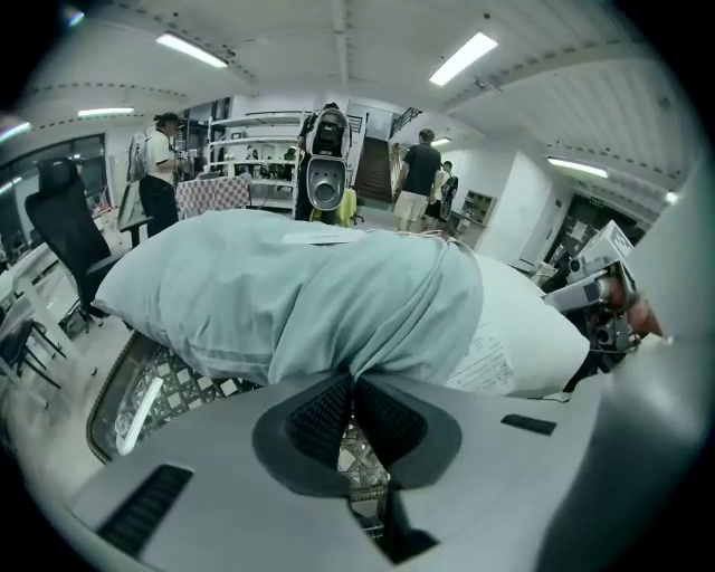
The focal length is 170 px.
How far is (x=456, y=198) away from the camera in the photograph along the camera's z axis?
366.6 cm

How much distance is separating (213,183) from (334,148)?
5.105 ft

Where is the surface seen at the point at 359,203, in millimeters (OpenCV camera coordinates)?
(116, -1673, 3223)

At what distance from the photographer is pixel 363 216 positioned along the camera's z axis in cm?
368.7

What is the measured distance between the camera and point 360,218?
11.589 feet

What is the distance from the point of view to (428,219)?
3.676 metres

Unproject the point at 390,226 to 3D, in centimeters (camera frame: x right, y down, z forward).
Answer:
(83.7, -135.7, 364.9)

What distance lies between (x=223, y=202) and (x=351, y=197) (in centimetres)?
164.4

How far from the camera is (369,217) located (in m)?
3.732

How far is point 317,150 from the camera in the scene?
116.1cm

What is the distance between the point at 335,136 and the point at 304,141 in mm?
274

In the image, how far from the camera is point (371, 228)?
328.6 centimetres

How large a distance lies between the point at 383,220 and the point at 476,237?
6.976ft

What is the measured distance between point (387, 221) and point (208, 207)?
11.487 ft

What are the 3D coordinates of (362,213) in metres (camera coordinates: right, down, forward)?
(0.207, -1.651, 3.672)

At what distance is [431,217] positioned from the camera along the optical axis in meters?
3.619

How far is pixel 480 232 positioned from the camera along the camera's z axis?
9.815 ft
